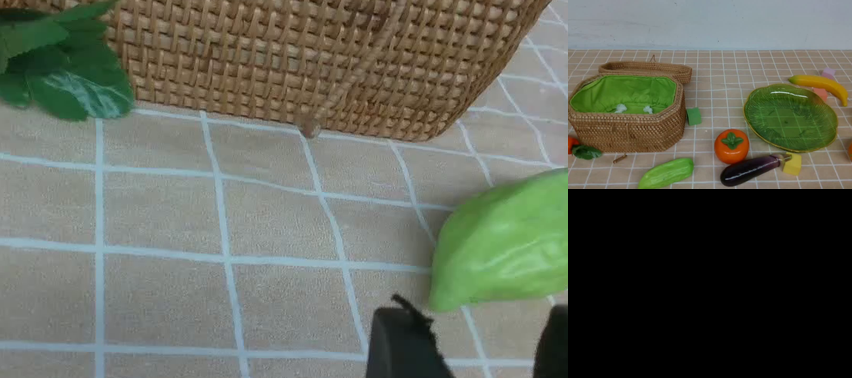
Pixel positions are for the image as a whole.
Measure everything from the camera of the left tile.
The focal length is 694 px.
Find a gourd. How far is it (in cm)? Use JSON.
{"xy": [545, 235], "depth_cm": 26.8}
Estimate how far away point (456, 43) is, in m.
0.301
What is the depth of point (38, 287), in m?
0.229
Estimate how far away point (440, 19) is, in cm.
28.9
